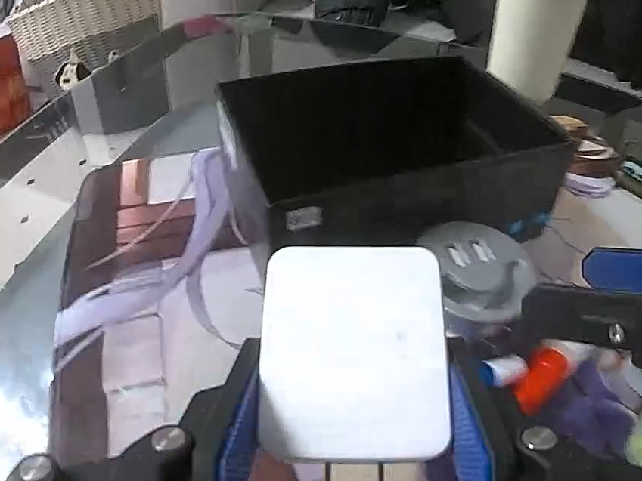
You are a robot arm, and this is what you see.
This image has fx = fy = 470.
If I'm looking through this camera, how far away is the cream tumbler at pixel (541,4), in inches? 13.9 in
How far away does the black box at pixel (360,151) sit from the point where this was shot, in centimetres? 32.4 cm
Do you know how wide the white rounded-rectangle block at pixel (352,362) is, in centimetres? 4.5 cm
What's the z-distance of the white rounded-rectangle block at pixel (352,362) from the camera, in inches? 4.2 in
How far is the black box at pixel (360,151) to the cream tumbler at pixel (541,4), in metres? 0.218 m
